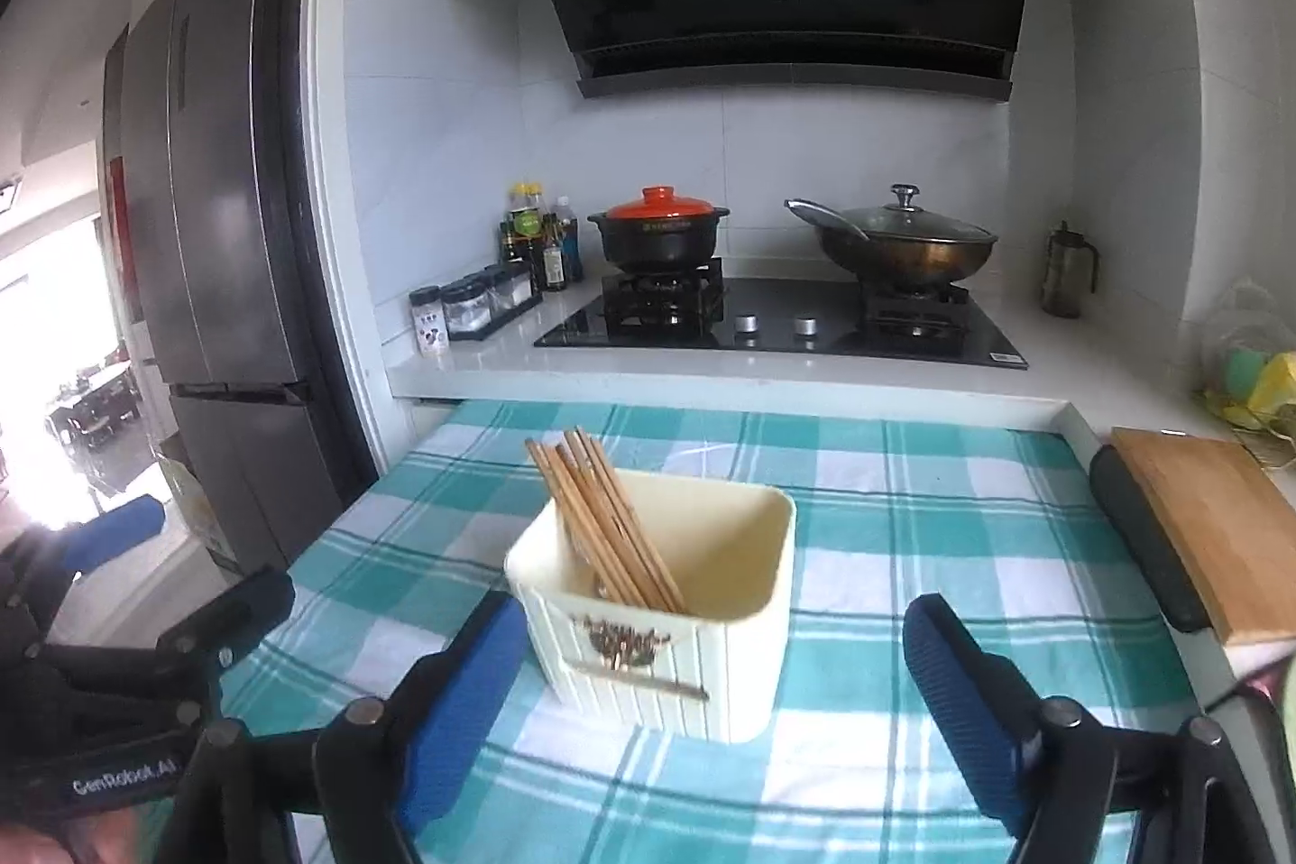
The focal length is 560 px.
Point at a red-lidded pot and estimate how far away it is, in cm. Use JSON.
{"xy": [664, 232], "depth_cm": 86.3}
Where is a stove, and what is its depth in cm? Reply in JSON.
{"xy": [693, 308], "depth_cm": 90.9}
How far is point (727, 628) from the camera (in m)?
0.266
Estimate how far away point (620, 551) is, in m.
0.364
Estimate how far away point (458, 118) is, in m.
0.876
